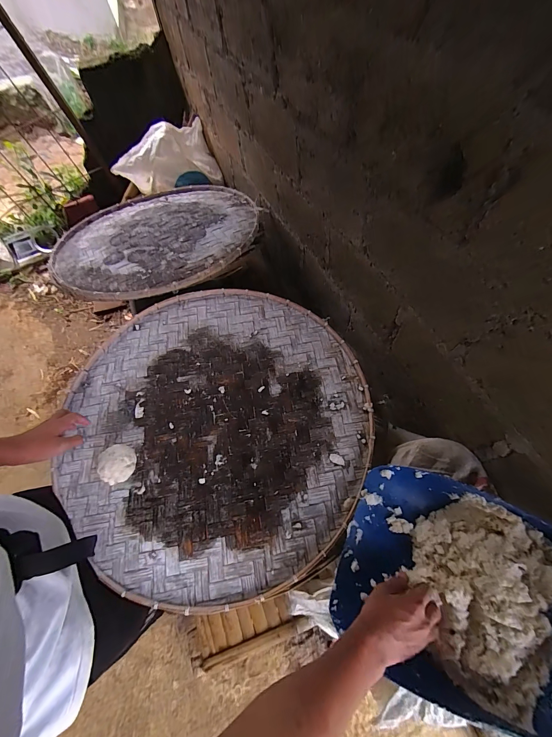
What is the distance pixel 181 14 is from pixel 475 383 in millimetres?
1486

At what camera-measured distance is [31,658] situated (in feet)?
1.198

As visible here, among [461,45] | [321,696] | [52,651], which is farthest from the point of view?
[52,651]

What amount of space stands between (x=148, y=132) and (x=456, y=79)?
1.277 m

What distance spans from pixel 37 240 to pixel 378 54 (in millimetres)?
1951

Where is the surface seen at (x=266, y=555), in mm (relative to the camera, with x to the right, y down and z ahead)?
(-18, 358, 573)

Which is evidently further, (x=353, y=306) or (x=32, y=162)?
(x=32, y=162)

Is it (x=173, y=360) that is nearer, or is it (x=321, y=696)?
(x=321, y=696)

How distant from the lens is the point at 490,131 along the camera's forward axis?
35.8cm

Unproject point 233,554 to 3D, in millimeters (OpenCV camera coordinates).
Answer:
(-82, 357, 574)

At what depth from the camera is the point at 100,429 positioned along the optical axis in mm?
693

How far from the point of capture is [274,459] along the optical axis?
645 mm

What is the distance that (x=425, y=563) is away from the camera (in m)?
0.537

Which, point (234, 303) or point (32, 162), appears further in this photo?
point (32, 162)

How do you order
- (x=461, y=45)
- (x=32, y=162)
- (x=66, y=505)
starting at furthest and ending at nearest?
1. (x=32, y=162)
2. (x=66, y=505)
3. (x=461, y=45)

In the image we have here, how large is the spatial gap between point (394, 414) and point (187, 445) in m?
0.607

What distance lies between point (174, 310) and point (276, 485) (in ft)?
1.767

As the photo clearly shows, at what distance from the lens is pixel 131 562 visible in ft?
1.892

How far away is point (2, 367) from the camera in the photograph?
59.24 inches

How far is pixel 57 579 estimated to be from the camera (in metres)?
0.445

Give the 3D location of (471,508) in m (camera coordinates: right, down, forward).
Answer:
(0.366, 0.262, 0.559)

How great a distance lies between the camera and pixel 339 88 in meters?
0.556

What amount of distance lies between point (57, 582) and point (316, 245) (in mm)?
944
